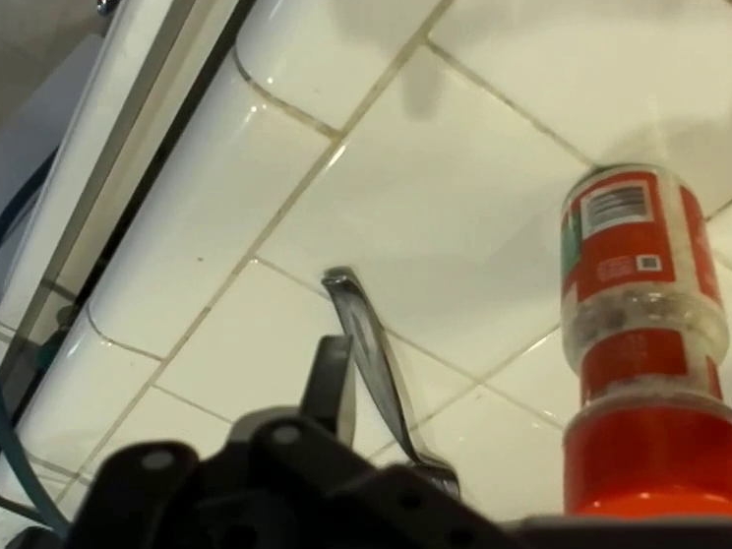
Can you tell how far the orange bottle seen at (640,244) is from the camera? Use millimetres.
197 mm
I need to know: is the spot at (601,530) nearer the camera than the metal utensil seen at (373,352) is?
yes
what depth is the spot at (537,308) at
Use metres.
0.28 m
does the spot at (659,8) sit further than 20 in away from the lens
no
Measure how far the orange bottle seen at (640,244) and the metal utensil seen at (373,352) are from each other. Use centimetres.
14 cm
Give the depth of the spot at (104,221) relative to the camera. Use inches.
13 in
